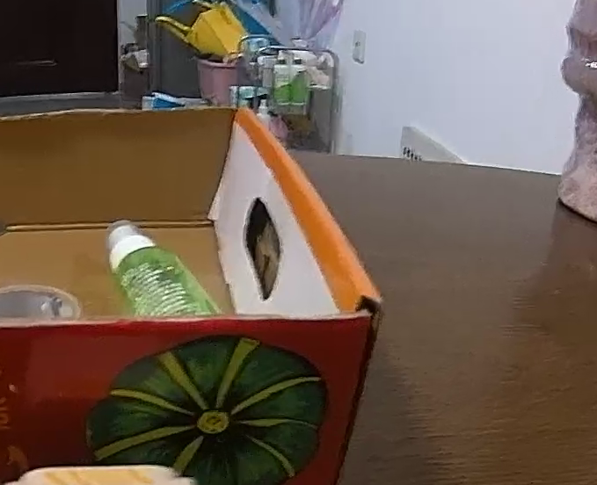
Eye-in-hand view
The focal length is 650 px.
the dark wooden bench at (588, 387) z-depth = 266 mm
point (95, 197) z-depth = 352 mm
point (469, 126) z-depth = 1208 mm
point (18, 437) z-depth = 143 mm
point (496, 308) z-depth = 325 mm
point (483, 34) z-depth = 1136 mm
